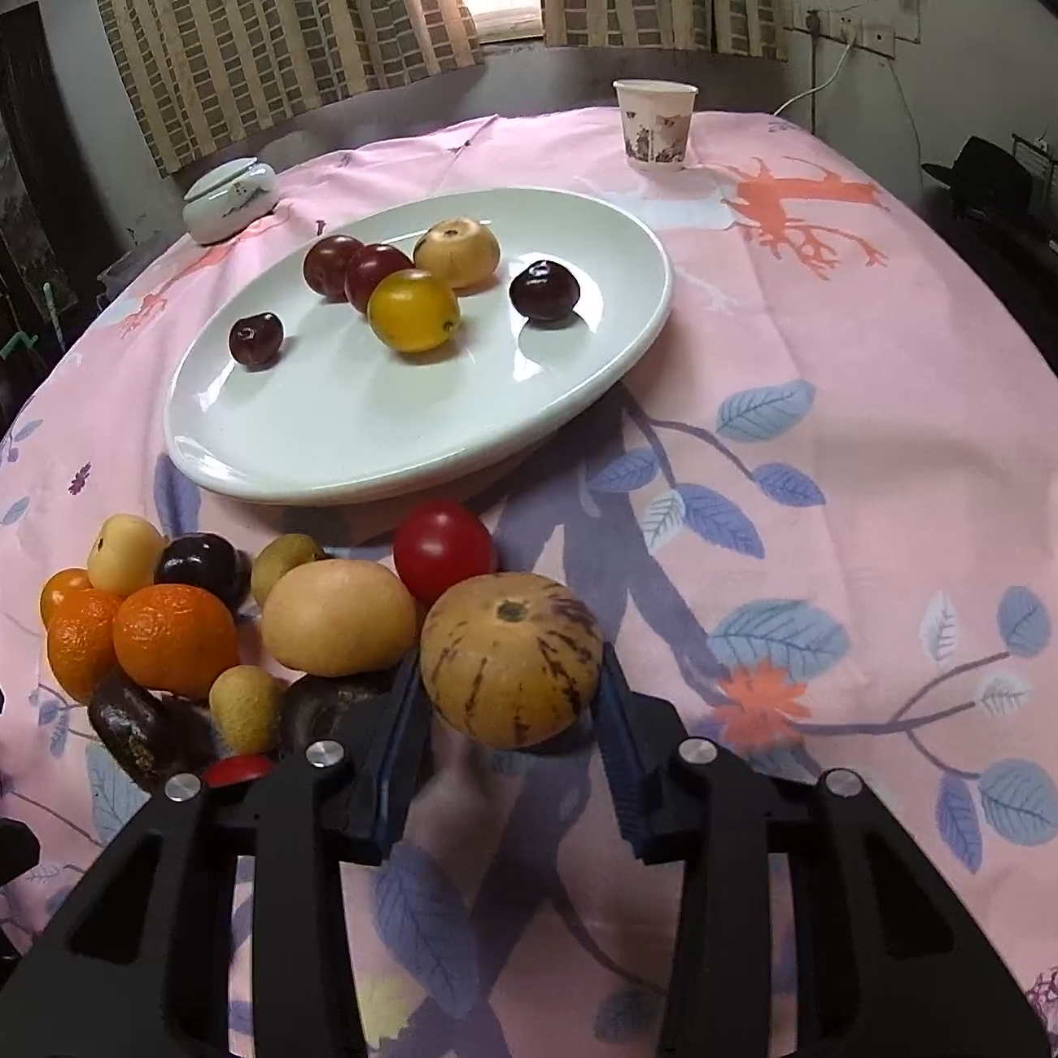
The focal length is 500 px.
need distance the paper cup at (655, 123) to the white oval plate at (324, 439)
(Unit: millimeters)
369

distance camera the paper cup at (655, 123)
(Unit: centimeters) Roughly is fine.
30

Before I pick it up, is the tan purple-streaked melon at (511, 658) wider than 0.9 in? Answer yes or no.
yes

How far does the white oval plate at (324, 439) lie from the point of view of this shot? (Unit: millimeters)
199

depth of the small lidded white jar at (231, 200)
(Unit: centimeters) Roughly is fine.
44

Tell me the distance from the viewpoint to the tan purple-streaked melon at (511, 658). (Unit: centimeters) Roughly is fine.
10

